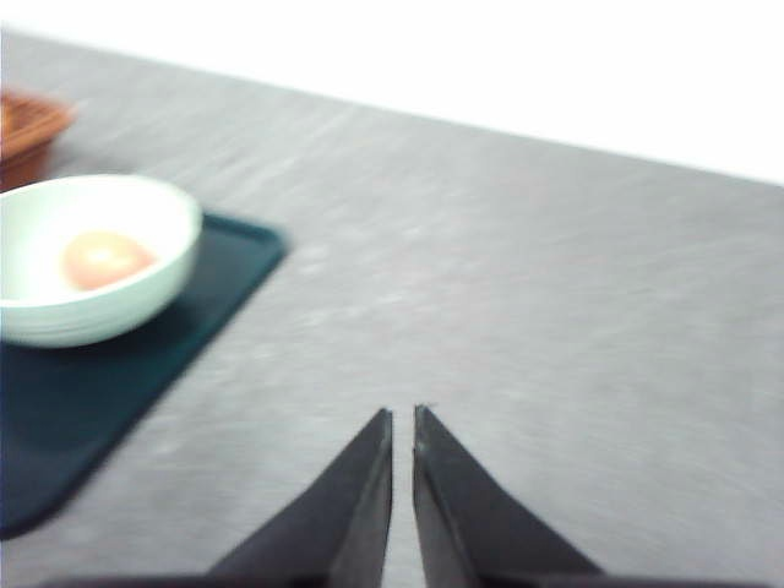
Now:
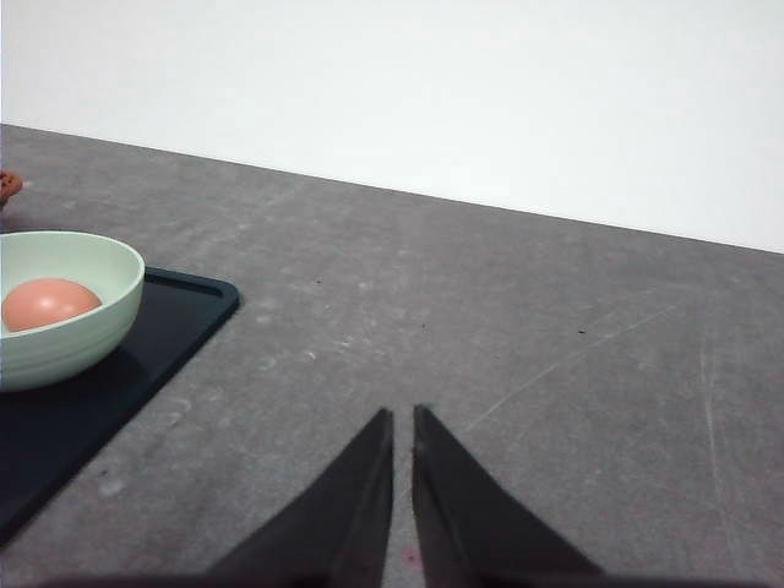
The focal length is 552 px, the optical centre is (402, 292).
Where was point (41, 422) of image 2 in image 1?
[100, 376]
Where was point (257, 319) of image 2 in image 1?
[306, 268]
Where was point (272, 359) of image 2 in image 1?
[320, 314]
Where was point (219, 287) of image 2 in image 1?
[266, 233]
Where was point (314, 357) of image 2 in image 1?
[361, 313]
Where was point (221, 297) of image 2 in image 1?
[267, 244]
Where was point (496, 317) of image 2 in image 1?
[549, 272]
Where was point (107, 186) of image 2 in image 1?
[154, 113]
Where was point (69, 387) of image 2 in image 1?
[125, 340]
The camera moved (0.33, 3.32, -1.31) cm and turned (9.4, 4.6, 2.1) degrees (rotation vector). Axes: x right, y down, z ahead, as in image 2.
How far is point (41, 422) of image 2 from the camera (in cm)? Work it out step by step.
Same point in image 1: (100, 376)
Lens distortion: small
Corrected for the turn = (100, 376) rotated by (-9.4, -4.6, -2.1) degrees = (30, 492)
Shift in y = 492 − 422 = 70 px
Pixels from centre = 492 − 292 = 200 px
Depth = (focal length × move down − pixels from centre × move ahead) ÷ shift = (552 × 3.32 − 200 × (-1.31)) ÷ 70 = (1832.64 − (-262)) ÷ 70 = 2094.64 ÷ 70 = 29.9 cm
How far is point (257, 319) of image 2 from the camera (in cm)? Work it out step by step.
Same point in image 1: (306, 268)
Lens distortion: small
Corrected for the turn = (306, 268) rotated by (-9.4, -4.6, -2.1) degrees = (260, 364)
Shift in y = 364 − 319 = 45 px
Pixels from centre = 364 − 292 = 72 px
Depth = (focal length × move down − pixels from centre × move ahead) ÷ shift = (552 × 3.32 − 72 × (-1.31)) ÷ 45 = (1832.64 − (-94.32)) ÷ 45 = 1926.96 ÷ 45 = 42.8 cm
